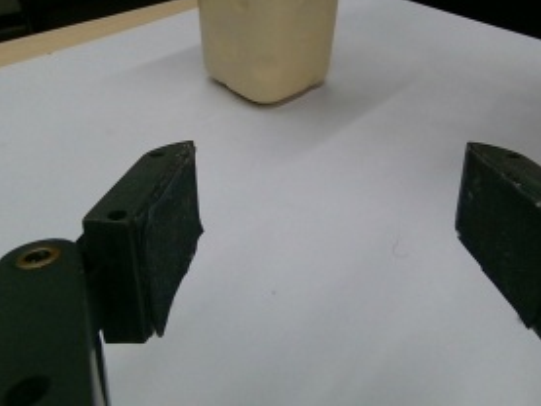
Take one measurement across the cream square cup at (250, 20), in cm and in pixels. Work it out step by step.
Actual size ≈ 9.7 cm
Edges: (200, 20), (334, 20)
Apparent size = 334 - 200 = 134 px
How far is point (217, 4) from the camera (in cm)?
28.5
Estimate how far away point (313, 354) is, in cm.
17.4
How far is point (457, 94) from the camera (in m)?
0.356
